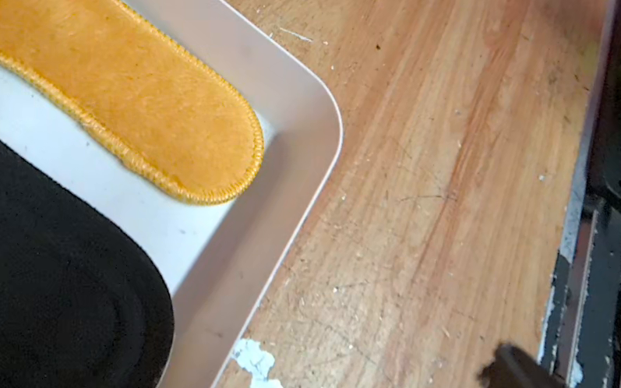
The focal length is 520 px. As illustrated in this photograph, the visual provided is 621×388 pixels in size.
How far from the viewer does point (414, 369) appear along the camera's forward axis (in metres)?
0.263

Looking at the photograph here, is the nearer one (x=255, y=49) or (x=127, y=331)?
(x=127, y=331)

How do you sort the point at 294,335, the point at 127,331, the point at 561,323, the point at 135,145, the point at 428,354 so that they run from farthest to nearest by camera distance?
the point at 561,323 → the point at 428,354 → the point at 294,335 → the point at 135,145 → the point at 127,331

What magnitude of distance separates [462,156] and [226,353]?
7.33 inches

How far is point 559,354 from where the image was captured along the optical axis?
305mm

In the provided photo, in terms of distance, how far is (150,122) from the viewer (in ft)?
0.724

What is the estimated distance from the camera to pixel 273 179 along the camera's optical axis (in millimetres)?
246

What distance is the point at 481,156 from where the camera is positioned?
1.060ft

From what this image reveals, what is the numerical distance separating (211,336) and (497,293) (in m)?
0.160

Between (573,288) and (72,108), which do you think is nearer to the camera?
(72,108)

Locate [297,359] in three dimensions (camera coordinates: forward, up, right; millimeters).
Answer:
(237, -61, -8)

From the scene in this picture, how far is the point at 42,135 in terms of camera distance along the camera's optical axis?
204 mm

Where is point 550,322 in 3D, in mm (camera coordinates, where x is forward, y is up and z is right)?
(309, -55, 116)

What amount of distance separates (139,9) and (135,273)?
119mm

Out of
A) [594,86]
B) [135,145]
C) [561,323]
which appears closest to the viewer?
[135,145]

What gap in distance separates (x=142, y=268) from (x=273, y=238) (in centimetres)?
5.3

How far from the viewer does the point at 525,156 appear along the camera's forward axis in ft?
1.115

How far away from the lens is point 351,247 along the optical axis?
0.265 metres

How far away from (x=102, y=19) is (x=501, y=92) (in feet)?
0.813

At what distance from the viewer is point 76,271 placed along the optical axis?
0.605 feet

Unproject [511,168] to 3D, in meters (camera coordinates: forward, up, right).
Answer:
(0.331, 0.018, 0.112)

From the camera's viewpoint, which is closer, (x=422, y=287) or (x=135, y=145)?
(x=135, y=145)

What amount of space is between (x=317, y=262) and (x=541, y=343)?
0.123 m
